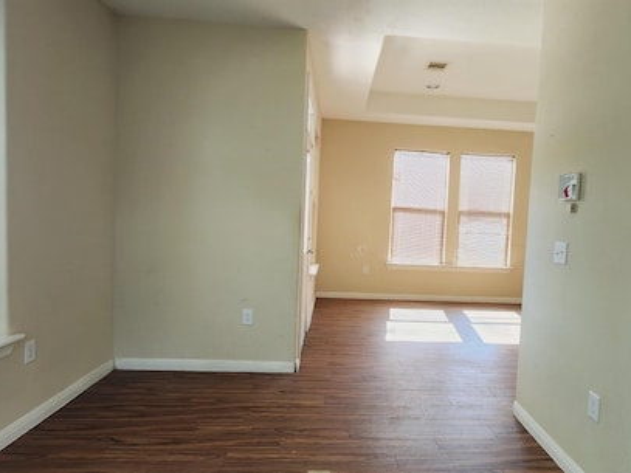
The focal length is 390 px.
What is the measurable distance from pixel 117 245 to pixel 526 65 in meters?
3.94

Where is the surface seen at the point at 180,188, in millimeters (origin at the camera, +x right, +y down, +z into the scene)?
(-963, -352, 2982)

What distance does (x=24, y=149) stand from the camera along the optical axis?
2215 millimetres

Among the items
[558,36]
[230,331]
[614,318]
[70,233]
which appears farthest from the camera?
[230,331]

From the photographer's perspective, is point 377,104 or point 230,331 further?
point 377,104

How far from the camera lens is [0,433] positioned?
6.93ft

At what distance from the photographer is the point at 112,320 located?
307 centimetres

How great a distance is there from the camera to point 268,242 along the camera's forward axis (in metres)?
2.97

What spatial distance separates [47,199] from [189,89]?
1.18 m

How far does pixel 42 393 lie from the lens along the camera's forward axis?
2393 mm

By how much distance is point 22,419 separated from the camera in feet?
7.35

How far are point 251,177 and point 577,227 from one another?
2.14m

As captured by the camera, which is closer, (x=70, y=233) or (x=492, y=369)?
(x=70, y=233)

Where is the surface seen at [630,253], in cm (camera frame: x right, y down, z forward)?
(128, 7, 143)

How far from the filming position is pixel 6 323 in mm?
2155

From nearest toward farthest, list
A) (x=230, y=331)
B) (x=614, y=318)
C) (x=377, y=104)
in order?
(x=614, y=318)
(x=230, y=331)
(x=377, y=104)

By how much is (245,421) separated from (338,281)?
3.55 metres

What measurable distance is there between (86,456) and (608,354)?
2.49 m

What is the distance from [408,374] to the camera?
9.77 feet

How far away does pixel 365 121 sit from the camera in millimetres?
5556

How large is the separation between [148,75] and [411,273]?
4.14m

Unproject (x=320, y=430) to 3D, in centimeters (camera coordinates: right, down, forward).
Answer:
(4, 110, 221)

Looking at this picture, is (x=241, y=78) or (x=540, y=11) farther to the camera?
(x=241, y=78)
